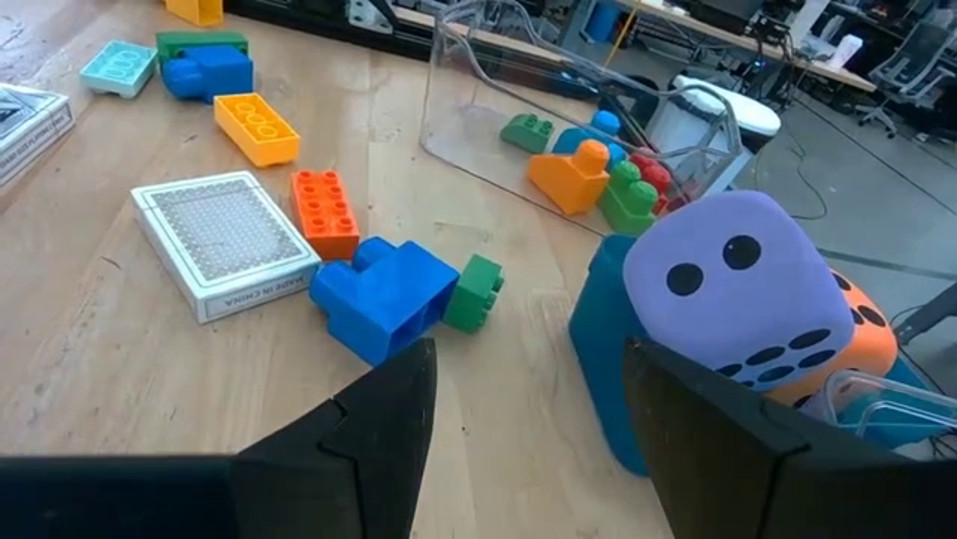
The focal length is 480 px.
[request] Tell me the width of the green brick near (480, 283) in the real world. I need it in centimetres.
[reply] 2.4 centimetres
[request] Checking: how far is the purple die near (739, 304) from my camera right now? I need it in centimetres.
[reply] 20.4 centimetres
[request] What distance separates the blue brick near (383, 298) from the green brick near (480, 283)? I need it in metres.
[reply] 0.058 metres
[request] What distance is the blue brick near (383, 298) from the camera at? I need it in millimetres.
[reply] 246 millimetres
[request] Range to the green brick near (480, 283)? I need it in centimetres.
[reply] 27.6 centimetres
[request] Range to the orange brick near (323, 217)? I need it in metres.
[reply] 0.294 metres
